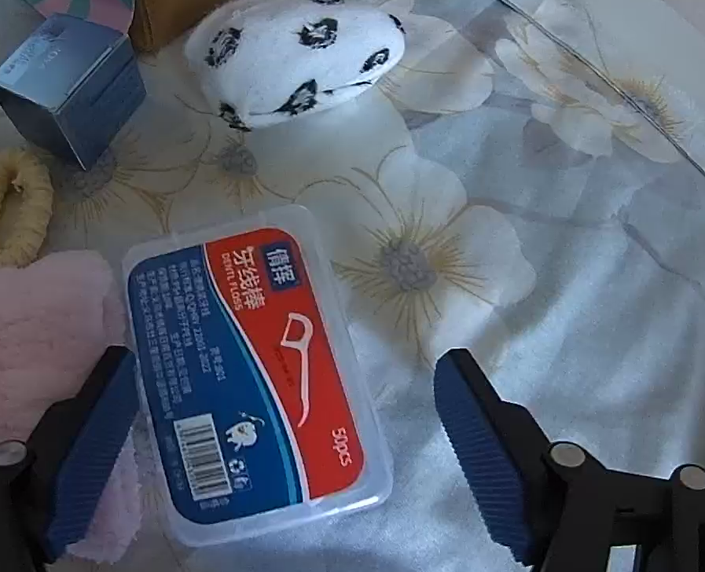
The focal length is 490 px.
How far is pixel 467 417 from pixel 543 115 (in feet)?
0.387

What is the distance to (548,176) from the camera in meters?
0.152

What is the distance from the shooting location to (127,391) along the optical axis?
0.102m

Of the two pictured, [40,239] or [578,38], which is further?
[578,38]

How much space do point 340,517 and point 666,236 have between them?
146 mm

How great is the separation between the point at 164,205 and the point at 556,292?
121 millimetres

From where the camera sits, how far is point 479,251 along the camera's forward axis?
140mm

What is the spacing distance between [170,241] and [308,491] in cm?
7.6

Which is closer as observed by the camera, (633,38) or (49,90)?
(49,90)

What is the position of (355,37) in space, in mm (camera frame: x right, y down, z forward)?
(2, -69, 123)

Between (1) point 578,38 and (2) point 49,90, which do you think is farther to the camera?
(1) point 578,38

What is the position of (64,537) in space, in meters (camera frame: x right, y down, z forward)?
(-0.046, 0.045, 0.064)

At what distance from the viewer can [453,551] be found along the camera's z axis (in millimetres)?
124

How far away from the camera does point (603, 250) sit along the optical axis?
5.75 inches

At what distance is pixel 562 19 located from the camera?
0.600 feet

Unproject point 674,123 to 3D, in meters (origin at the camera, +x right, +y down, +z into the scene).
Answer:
(0.149, -0.066, 0.174)

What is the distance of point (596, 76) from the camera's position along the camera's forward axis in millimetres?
175

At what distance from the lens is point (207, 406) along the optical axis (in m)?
0.114

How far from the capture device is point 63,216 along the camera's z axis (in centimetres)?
12.8

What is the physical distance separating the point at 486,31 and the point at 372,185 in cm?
9.3
